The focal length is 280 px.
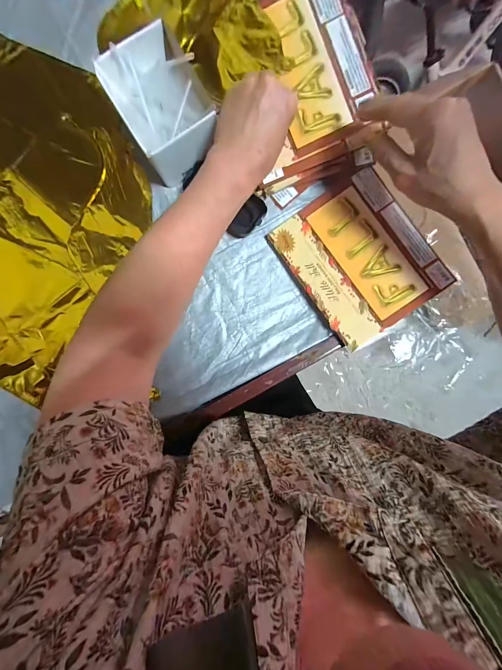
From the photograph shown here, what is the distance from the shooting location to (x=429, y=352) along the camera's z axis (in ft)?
3.564

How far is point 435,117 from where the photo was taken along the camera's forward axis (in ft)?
0.781

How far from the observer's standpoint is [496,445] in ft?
0.977

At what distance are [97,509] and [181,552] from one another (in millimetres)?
57

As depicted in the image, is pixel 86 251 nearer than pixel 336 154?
No

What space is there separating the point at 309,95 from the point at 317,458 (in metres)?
0.435

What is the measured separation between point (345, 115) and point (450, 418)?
45.48 inches

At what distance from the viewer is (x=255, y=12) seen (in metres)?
0.349

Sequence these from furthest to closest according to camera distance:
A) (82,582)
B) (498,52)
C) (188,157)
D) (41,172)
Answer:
(498,52) > (41,172) > (188,157) > (82,582)

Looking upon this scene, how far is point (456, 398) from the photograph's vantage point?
1.098 meters

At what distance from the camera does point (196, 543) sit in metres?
0.191

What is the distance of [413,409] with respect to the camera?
1.125 metres

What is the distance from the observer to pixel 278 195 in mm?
387

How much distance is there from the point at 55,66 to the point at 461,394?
4.680 ft

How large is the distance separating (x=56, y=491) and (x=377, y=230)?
41.6 centimetres

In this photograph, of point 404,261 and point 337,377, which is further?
point 337,377

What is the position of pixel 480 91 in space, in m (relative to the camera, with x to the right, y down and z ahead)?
(0.698, -0.741, 0.854)

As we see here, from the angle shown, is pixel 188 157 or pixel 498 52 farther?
pixel 498 52

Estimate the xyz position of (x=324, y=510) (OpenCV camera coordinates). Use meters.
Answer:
(0.056, 0.132, 0.211)

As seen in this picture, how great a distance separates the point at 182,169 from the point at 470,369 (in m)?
1.244

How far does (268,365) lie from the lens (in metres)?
0.385

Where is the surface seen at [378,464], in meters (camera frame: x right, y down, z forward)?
(0.121, 0.123, 0.266)

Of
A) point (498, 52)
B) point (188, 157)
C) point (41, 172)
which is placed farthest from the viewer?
point (498, 52)
